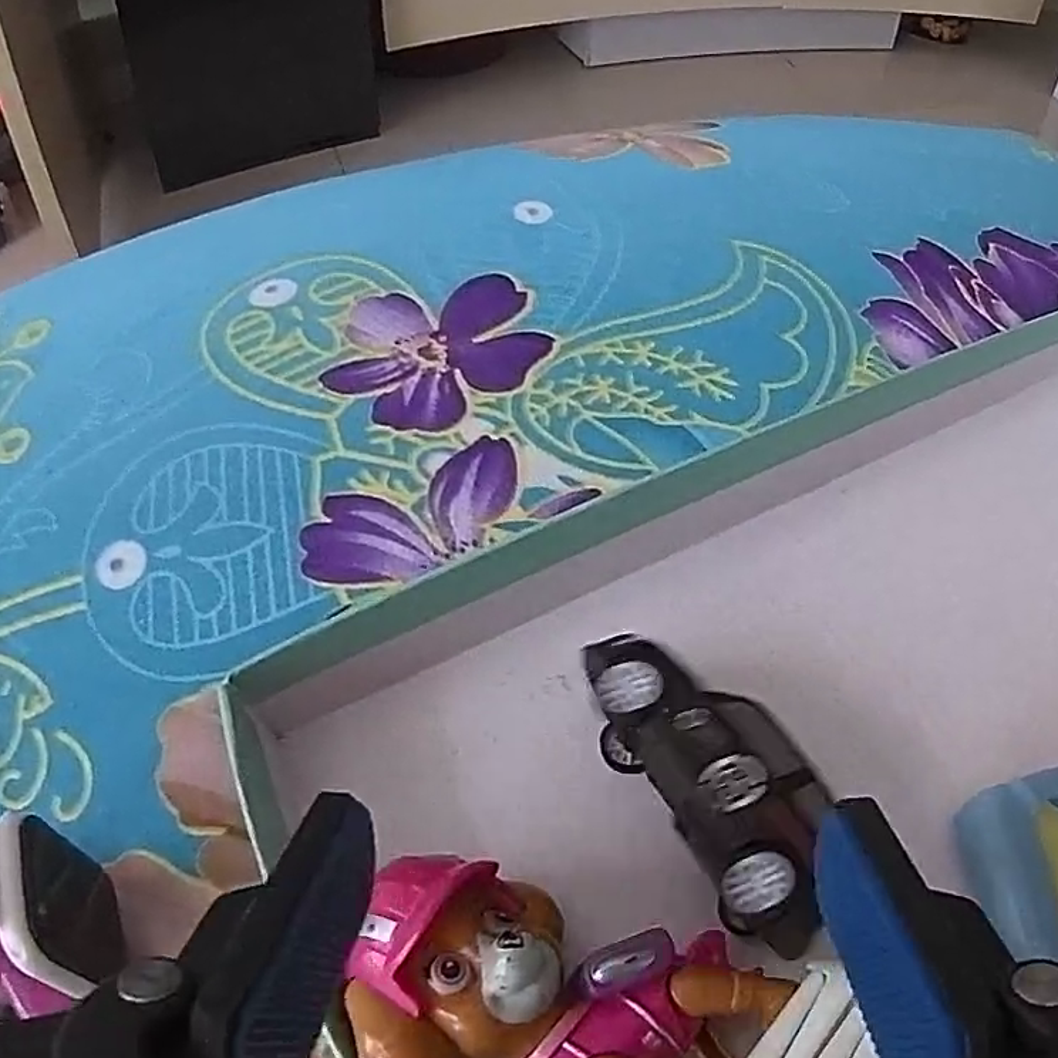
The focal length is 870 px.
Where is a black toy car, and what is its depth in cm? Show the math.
Location: (741, 792)
Opposite edges: (673, 816), (785, 734)
Size in the image = √((785 - 673)² + (816 - 734)²) = 139 px
Real size ≈ 2.7 cm
Distance from the camera = focal length · real size / size in the image = 870 · 2.7 / 139 = 16.9 cm
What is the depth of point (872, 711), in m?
0.196
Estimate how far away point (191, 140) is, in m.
0.982
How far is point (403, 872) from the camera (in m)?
0.143
